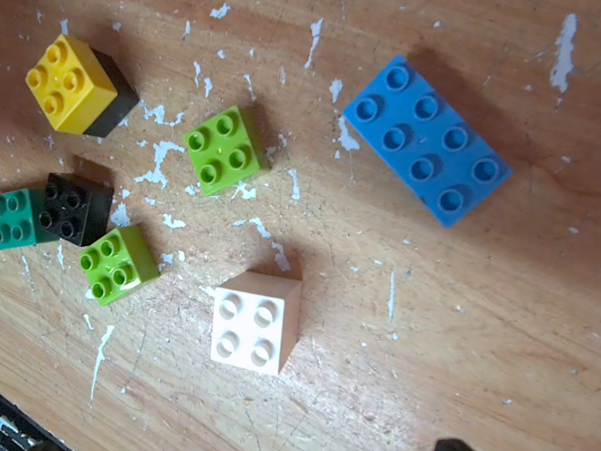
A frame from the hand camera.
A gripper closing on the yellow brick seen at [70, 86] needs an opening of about 0.04m.
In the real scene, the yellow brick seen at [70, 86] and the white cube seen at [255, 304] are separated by 0.13m, point to point.
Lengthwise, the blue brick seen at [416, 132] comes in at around 0.06m.
